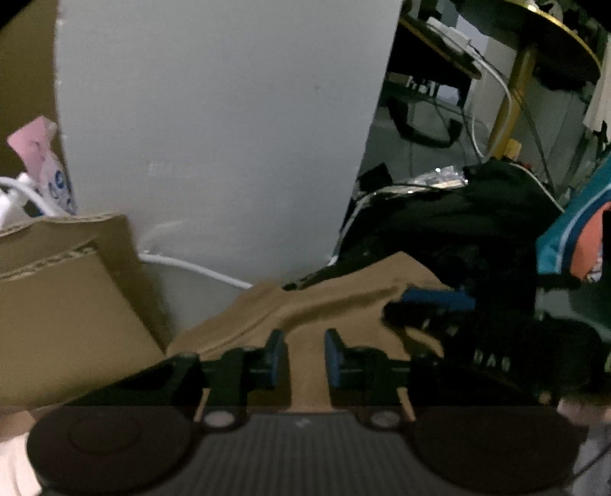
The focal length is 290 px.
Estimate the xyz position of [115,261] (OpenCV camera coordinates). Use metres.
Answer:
(-0.106, -0.003, 0.135)

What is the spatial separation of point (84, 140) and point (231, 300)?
0.18 meters

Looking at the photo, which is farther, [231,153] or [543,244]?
[543,244]

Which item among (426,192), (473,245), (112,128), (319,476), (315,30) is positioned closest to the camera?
(319,476)

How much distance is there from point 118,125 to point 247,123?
81mm

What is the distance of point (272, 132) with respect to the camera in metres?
0.17

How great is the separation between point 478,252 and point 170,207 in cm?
30.4

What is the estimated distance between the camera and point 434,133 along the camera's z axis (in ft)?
1.51

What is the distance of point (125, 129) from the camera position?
0.12 metres

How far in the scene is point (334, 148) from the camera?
215 mm

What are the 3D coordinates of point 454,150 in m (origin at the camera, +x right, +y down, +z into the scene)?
(0.308, -0.239, 0.482)

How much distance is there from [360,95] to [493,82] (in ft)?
6.02

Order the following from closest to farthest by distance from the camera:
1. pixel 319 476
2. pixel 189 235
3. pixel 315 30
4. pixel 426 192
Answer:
pixel 319 476 → pixel 315 30 → pixel 189 235 → pixel 426 192

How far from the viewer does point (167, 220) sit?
0.17m

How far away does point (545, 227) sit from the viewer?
0.902 feet

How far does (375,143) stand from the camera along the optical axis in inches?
17.67

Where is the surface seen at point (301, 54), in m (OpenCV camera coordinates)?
(-0.001, -0.136, 0.143)

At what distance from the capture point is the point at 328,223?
0.28 metres

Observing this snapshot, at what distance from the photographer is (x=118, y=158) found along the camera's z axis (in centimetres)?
12.4

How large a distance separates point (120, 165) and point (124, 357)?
0.13 metres

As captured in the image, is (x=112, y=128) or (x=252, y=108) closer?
(x=112, y=128)

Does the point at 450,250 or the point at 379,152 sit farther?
the point at 379,152

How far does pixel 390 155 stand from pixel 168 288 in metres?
0.43
